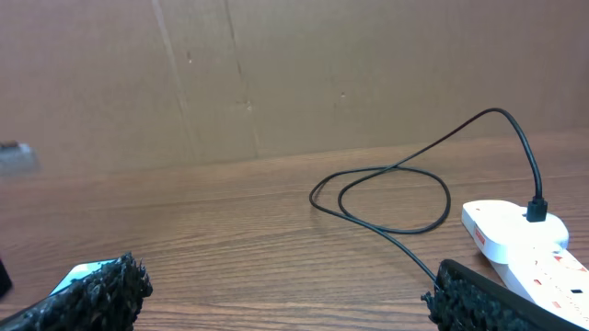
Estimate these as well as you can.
- Which side of the fingers is the white adapter at column 522, row 245 on, and how far over? Round it.
- 21 cm to the right.
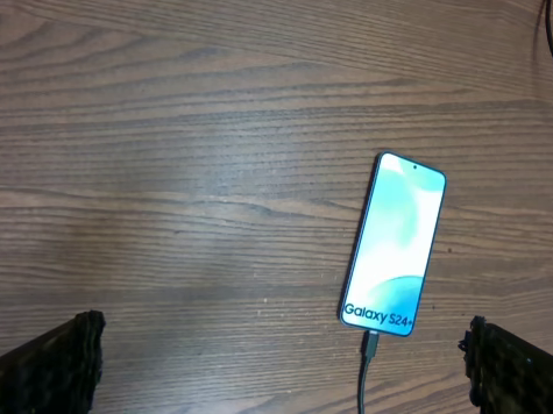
- Which side of the fingers is the phone at column 392, row 247 on, and how far over? Round it.
- 9 cm to the right.
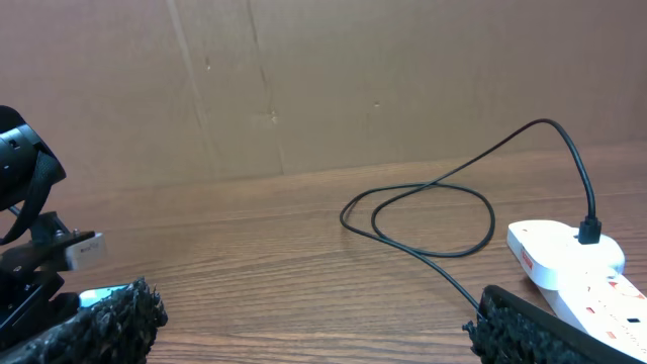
- Which side of the fingers is the white adapter at column 573, row 269 on, and how far over? Round it.
- 21 cm to the right.
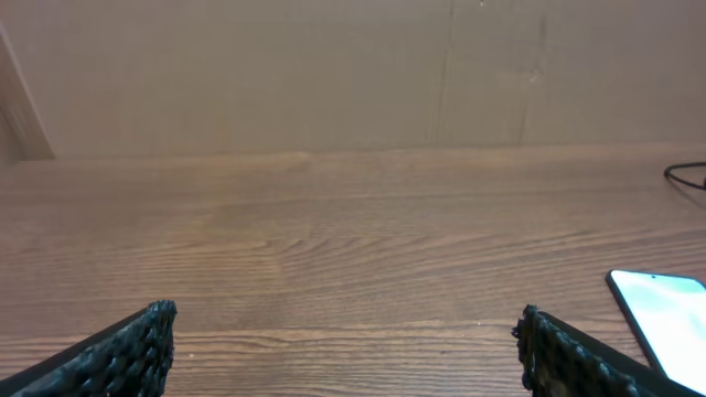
- Which side of the fingers is the phone at column 660, row 299 on, and how far over? Round it.
- 26 cm to the right.
